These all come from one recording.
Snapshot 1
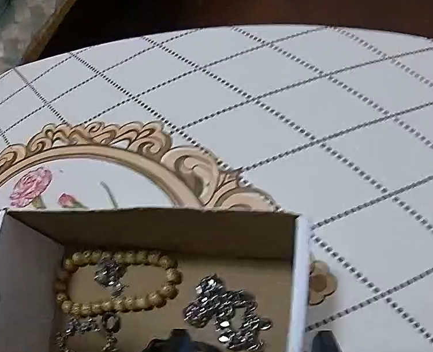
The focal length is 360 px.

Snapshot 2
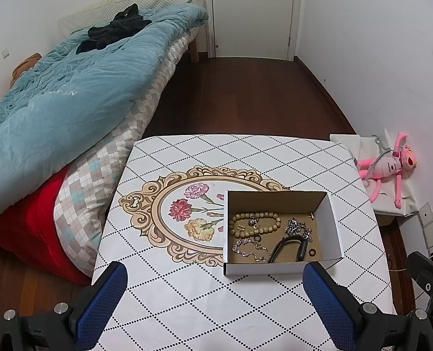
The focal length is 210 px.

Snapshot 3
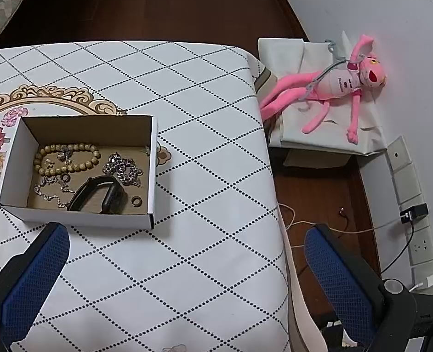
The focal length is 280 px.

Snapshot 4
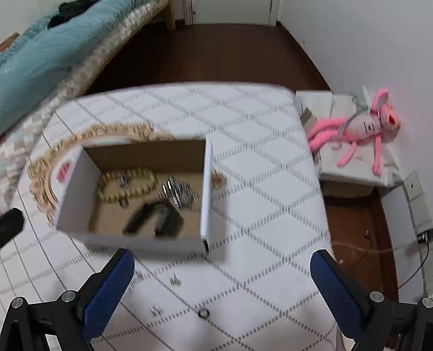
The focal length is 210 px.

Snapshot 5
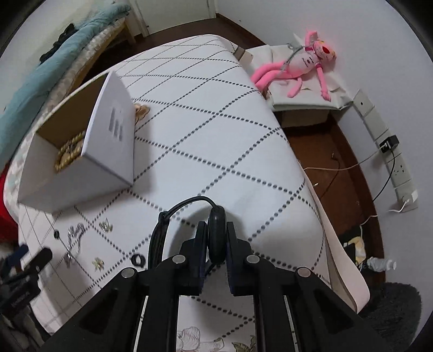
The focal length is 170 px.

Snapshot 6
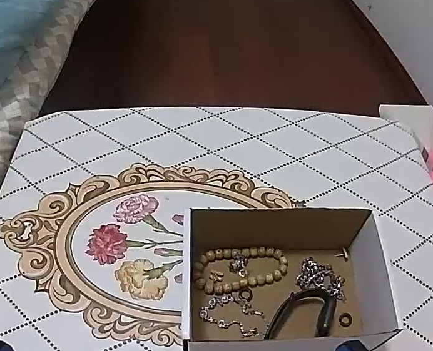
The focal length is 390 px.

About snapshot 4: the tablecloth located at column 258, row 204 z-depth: 0.277 m
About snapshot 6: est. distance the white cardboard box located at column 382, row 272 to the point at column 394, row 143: 0.265 m
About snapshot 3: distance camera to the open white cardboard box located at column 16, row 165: 0.285 m
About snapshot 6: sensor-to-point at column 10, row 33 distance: 0.511 m
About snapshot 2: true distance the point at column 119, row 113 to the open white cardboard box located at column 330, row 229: 0.576 m
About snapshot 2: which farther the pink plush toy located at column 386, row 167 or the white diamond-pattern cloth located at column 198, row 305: the pink plush toy
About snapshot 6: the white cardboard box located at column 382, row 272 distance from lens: 0.315 m
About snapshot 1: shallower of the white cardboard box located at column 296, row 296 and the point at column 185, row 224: the white cardboard box located at column 296, row 296
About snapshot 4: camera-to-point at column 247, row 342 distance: 0.184 m
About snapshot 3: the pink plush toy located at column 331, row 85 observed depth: 0.776 m
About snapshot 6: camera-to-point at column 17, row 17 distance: 0.528 m
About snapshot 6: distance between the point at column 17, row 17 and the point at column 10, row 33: 0.039 m
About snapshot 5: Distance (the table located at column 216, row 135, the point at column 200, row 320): 0.177 m
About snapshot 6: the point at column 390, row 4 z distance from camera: 1.387 m
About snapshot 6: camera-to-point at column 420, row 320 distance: 0.347 m
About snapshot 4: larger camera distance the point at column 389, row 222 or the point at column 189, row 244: the point at column 389, row 222
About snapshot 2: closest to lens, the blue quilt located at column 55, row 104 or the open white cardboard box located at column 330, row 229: the open white cardboard box
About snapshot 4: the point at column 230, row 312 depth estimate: 0.205 m
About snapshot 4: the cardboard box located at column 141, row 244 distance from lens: 0.204 m
